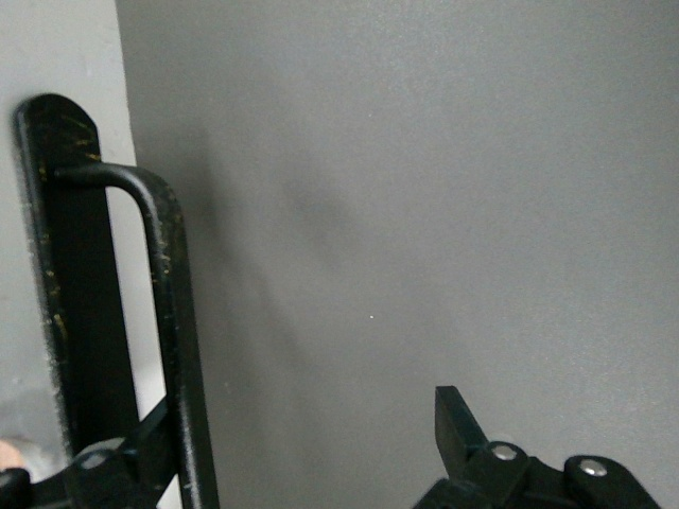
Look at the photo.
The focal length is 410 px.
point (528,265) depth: 25.9 cm
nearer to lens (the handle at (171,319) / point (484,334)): the handle at (171,319)
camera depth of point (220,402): 30.0 cm
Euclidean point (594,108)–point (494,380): 17.9 cm
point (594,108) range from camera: 24.2 cm
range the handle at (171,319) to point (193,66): 21.2 cm
